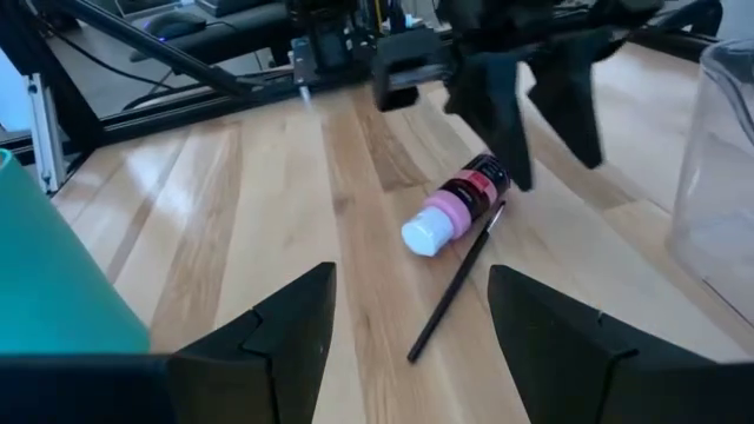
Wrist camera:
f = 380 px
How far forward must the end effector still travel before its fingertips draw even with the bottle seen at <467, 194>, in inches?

Estimated 5.7 in.

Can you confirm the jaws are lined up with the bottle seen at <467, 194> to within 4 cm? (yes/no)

no

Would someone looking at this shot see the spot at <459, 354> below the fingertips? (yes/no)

Yes.

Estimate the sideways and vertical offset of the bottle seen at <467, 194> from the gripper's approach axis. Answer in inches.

You'd move 1.9 in to the right and 0.8 in down.

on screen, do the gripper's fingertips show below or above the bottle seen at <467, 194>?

In the picture, the gripper's fingertips are below the bottle seen at <467, 194>.

